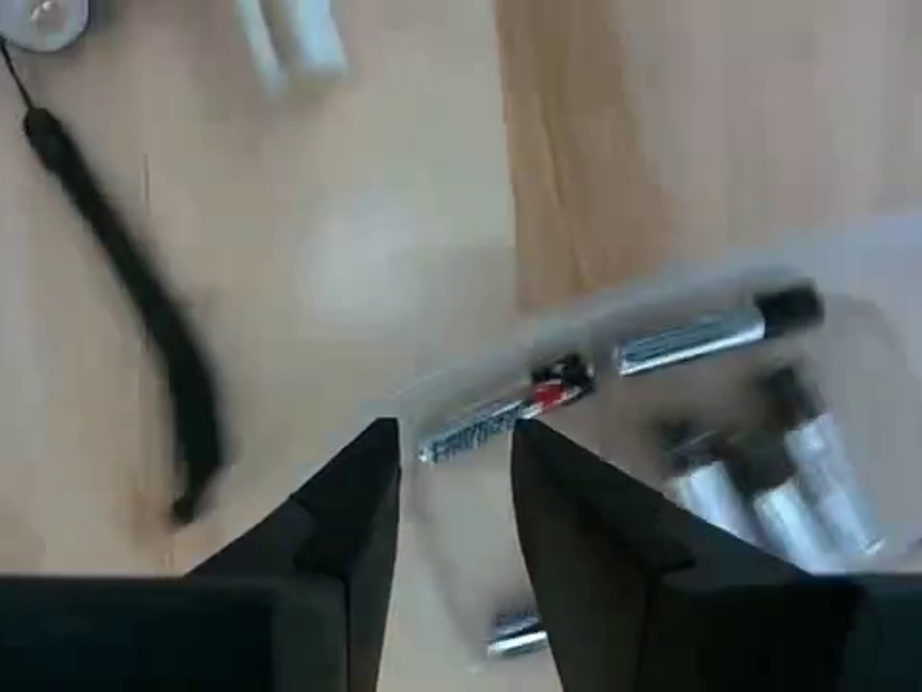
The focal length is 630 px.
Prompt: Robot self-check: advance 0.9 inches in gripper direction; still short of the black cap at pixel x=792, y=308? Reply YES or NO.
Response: YES

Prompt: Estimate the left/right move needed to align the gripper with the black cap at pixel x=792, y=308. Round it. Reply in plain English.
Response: Laterally, the black cap at pixel x=792, y=308 lies away from the gripper tips by 3 inches to the right.

